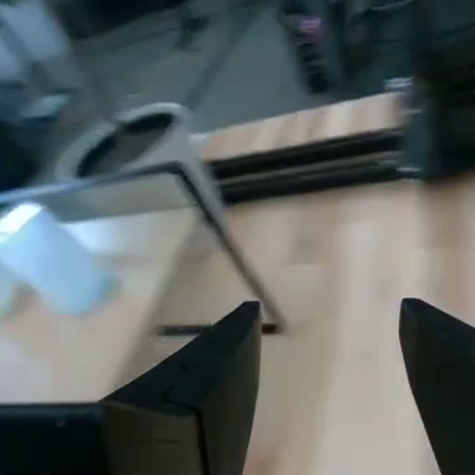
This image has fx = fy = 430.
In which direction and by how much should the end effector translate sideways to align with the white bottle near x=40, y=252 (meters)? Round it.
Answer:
Roughly 0.14 m left for the white bottle near x=40, y=252.
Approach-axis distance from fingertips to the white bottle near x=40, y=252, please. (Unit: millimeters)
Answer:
Roughly 108 mm ahead of the tips.
